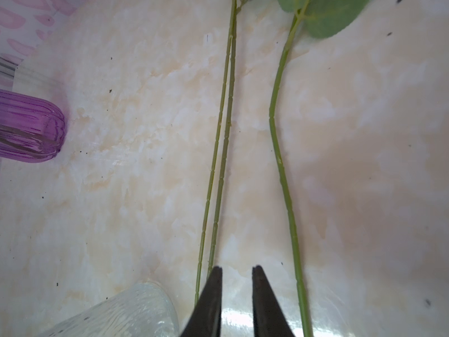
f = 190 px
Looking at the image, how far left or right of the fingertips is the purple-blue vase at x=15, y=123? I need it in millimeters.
327mm left to line up with the purple-blue vase at x=15, y=123.

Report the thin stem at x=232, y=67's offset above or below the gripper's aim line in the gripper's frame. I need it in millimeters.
For the arm to point straight at the thin stem at x=232, y=67, its up/down shift in the end effector's frame is 88mm up.

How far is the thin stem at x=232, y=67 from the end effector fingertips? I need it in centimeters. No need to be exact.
The fingertips are 17cm from the thin stem at x=232, y=67.

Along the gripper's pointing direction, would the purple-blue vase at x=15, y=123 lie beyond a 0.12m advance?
Yes

